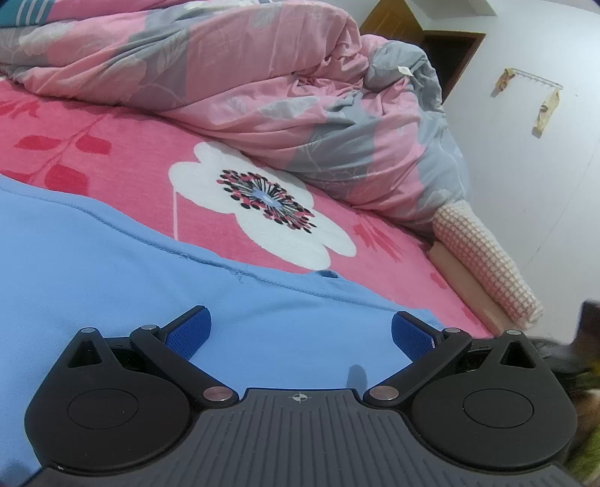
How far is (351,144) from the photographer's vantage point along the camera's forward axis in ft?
1.387

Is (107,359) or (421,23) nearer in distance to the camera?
(107,359)

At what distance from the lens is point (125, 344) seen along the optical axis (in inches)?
3.21

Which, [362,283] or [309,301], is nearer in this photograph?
[309,301]

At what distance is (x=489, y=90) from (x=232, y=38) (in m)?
1.927

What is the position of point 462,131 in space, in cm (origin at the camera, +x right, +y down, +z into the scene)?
(109.2, -77.7, 155.6)

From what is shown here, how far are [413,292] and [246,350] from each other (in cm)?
28.3

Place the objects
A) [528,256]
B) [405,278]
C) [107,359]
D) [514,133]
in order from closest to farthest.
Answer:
[107,359] < [405,278] < [528,256] < [514,133]

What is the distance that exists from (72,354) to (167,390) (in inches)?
1.64

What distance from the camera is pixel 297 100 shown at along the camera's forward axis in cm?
38.8

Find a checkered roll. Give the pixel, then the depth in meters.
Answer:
[484, 255], 0.434 meters

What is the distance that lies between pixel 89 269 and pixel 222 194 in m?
0.192

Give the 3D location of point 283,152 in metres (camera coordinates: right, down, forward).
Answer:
(-0.026, -0.142, 0.408)

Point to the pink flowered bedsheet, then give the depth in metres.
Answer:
(124, 150), 0.254 metres

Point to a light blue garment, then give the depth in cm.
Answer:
(113, 270), 12.5 cm

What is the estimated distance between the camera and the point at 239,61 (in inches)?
13.86

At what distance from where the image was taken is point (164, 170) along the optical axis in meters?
0.267

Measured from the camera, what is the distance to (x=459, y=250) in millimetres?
488

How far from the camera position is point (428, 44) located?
6.601ft

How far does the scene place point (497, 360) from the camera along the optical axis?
0.218 feet
